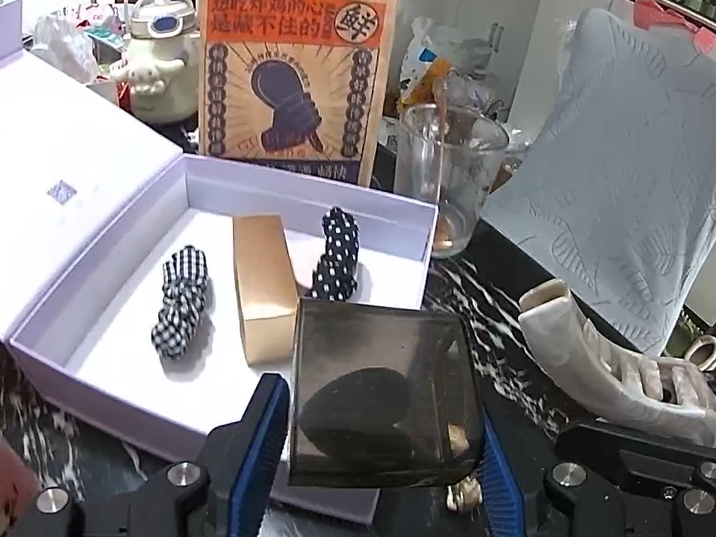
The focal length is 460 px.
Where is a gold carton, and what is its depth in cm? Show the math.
Position in the image: (266, 300)
Endpoints: (236, 292), (298, 286)
Size in the image = √((298 - 236)² + (292 - 286)²) = 62 px
True size ≈ 3.8 cm
Depth = focal length · true size / size in the image = 460 · 3.8 / 62 = 28.2 cm
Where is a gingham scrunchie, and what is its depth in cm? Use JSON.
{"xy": [184, 311], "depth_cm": 26.5}
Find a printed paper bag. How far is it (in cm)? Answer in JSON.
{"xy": [292, 61], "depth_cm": 32.8}
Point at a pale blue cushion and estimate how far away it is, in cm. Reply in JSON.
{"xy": [635, 196], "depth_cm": 72.9}
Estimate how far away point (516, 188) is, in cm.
86.6
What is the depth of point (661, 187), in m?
0.70
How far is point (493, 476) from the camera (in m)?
0.09
